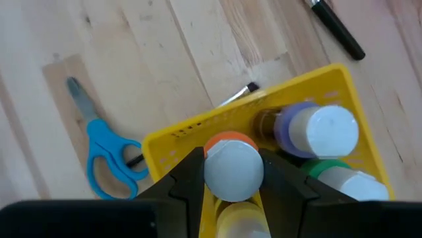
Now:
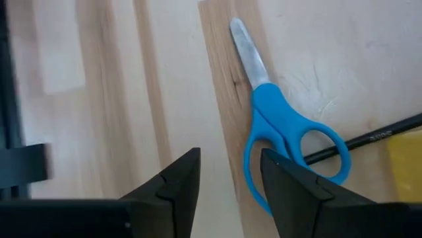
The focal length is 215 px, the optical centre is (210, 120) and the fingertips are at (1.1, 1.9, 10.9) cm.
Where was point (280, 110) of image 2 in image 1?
[106, 135]
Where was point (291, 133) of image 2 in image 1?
[114, 149]
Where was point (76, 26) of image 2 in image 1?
out of view
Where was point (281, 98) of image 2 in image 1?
[106, 127]
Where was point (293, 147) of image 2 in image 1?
[116, 158]
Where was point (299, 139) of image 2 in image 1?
[120, 152]
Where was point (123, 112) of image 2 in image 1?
out of view
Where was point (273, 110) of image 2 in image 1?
[101, 137]
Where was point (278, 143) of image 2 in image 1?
[107, 157]
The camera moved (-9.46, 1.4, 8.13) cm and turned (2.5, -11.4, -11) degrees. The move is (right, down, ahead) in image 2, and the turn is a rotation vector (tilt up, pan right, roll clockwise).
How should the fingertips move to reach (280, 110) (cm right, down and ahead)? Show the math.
Same point in image 1: (106, 135)
Lens distortion: small
Corrected for the turn = (106, 135) rotated by (-2.5, 11.4, 11) degrees = (153, 128)
Shift in x = 153 - 280 = -127 px
Pixels from centre = 153 - 210 = -57 px
Depth = (focal length · move right - pixels from centre · move ahead) / shift = (215 · (-9.46) - (-57) · 8.13) / (-127) = (-2033.9 - (-463.41)) / (-127) = -1570.49 / (-127) = 12.4 cm
Right of the camera = (x - centre x) · depth / focal length = (280 - 210) · 12.4 / 215 = 4.0 cm
Down from the camera = (y - centre y) · depth / focal length = (110 - 120) · 12.4 / 215 = -0.6 cm
From the fingertips = (right, down, depth) - fingertips = (4.0, -0.6, 12.4) - (1.1, 1.9, 10.9) = (2.9, -2.5, 1.5) cm
If I closed now, would that point be between the fingertips? no
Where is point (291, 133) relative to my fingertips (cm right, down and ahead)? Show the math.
Same point in image 1: (114, 149)
Lens distortion: small
Corrected for the turn = (114, 149) rotated by (-2.5, 11.4, 11) degrees = (157, 143)
Shift in x = 157 - 291 = -134 px
Pixels from centre = 157 - 210 = -53 px
Depth = (focal length · move right - pixels from centre · move ahead) / shift = (215 · (-9.46) - (-53) · 8.13) / (-134) = (-2033.9 - (-430.89)) / (-134) = -1603.01 / (-134) = 12.0 cm
Right of the camera = (x - centre x) · depth / focal length = (291 - 210) · 12.0 / 215 = 4.5 cm
Down from the camera = (y - centre y) · depth / focal length = (133 - 120) · 12.0 / 215 = 0.7 cm
From the fingertips = (right, down, depth) - fingertips = (4.5, 0.7, 12.0) - (1.1, 1.9, 10.9) = (3.4, -1.2, 1.1) cm
If I closed now, would that point be between the fingertips? maybe
